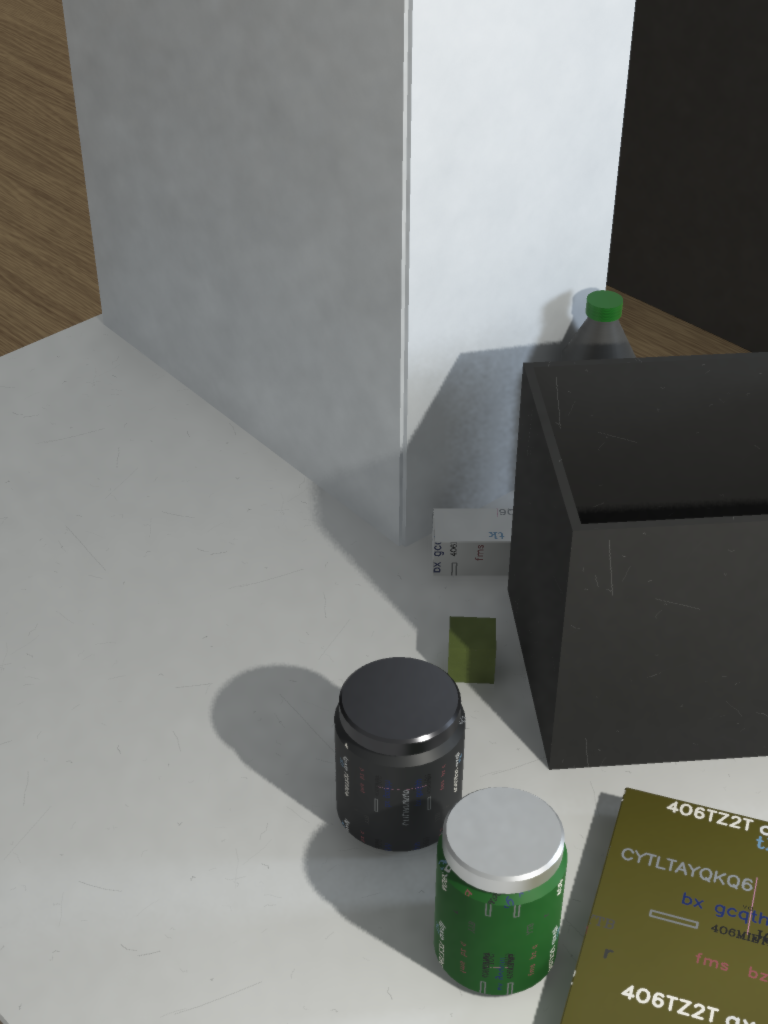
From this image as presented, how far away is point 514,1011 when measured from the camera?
36.83 inches

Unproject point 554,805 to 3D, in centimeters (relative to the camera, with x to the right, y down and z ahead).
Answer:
(12.0, 20.7, 106.7)

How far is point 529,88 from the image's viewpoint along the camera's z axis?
112.2 cm

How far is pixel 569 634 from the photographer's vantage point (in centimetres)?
101.3

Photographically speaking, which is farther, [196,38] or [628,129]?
[628,129]

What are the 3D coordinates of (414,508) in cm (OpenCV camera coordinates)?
(2.6, -0.3, 127.7)

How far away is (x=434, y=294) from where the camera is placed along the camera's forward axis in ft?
3.816

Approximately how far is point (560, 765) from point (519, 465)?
229mm

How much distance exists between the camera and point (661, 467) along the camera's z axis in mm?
1179

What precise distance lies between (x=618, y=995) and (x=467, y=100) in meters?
0.616

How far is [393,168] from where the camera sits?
42.97 inches

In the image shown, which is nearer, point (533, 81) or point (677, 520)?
point (677, 520)

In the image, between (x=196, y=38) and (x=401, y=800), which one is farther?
(x=196, y=38)

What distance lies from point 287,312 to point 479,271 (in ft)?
0.615

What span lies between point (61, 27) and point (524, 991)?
4.485 metres

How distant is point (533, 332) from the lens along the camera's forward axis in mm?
1267

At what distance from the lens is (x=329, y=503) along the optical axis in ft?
4.407
